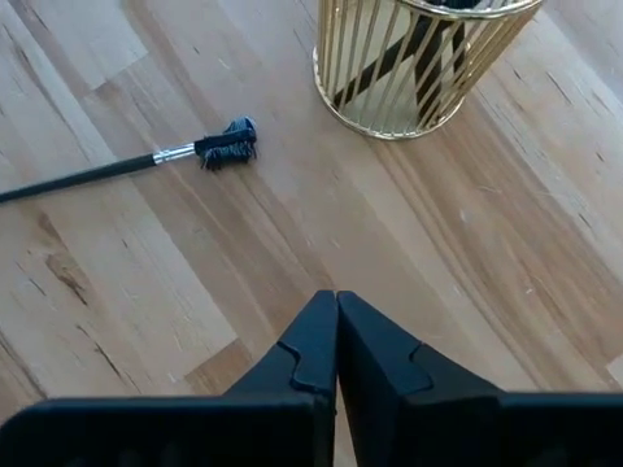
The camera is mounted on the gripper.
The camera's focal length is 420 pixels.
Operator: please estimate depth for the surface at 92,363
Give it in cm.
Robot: 19.2 centimetres
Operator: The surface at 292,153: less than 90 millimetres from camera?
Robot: no
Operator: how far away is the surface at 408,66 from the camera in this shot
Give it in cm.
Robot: 14.7 centimetres
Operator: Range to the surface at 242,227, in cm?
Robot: 20.0 centimetres
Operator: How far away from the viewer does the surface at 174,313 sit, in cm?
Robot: 19.5 centimetres
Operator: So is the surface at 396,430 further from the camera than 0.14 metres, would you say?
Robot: no
